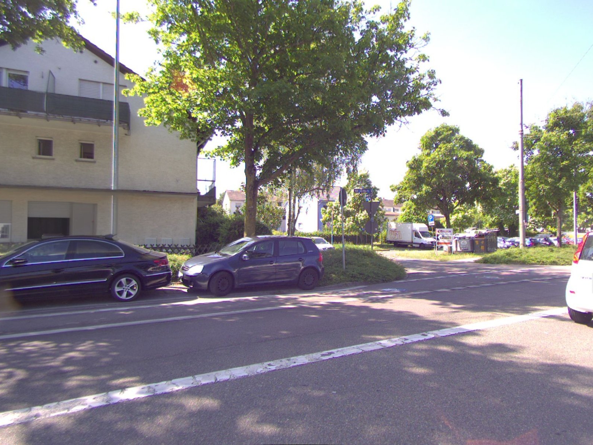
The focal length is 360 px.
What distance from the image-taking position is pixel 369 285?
1074cm

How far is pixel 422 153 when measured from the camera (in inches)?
1079

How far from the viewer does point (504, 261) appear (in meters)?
19.0

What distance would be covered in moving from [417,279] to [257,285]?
212 inches

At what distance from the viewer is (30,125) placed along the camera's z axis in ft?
52.4

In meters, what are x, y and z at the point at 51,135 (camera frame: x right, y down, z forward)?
(-10.80, -3.67, 16.26)

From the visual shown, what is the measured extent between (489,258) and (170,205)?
17963 mm

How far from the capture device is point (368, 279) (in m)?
12.1

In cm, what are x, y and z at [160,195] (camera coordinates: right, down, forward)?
(-663, -128, 1788)

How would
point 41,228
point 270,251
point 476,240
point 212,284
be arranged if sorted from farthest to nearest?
1. point 476,240
2. point 41,228
3. point 270,251
4. point 212,284

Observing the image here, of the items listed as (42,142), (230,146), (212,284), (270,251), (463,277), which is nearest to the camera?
(212,284)

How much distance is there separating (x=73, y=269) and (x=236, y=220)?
9.06m

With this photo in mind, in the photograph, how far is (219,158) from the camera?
15775 millimetres

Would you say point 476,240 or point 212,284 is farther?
point 476,240

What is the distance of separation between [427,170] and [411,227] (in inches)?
649

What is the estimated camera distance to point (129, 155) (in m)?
17.4

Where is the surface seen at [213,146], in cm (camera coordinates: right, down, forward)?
(-341, -301, 1510)

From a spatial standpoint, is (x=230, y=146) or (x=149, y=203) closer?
(x=230, y=146)

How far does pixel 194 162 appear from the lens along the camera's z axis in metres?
18.8

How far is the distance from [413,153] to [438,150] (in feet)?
6.09

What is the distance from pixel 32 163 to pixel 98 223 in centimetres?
354

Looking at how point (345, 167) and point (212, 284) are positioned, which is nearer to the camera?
point (212, 284)

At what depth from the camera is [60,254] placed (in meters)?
7.96
